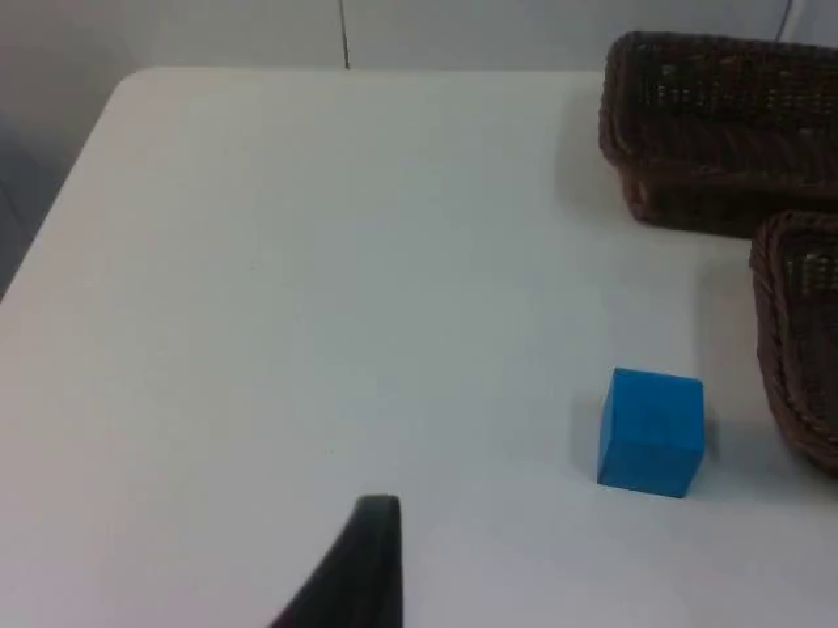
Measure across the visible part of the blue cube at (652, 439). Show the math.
Physical size ≈ 6.7 cm
Edge pixels: (645, 492), (662, 374)
Apparent size = √((662 - 645)² + (492 - 374)²) = 119 px
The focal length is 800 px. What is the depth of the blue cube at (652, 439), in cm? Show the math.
Distance from the camera = focal length · physical size / apparent size = 800 · 6.7 / 119 = 45.0 cm
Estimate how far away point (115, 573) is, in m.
0.42
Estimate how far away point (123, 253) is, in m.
0.59
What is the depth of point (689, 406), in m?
0.44
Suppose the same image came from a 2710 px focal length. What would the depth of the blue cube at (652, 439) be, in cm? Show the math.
Distance from the camera = focal length · physical size / apparent size = 2710 · 6.7 / 119 = 152.6 cm
